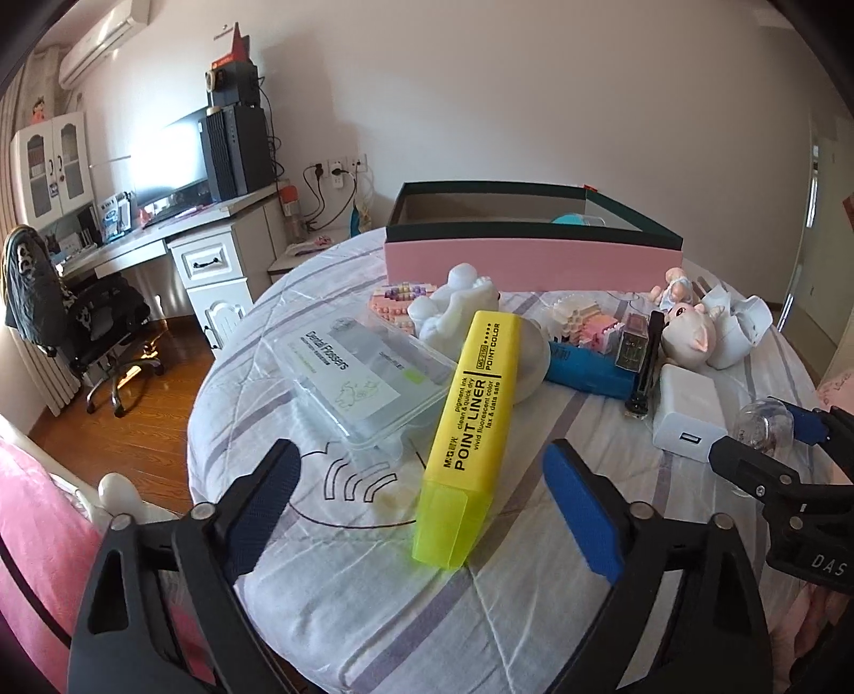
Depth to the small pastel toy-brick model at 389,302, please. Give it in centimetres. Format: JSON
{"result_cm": 21.2}
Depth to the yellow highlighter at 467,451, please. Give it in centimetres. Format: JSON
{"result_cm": 10.0}
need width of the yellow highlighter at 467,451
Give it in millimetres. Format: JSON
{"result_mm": 23}
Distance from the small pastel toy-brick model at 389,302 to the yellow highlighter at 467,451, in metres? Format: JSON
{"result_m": 0.133}
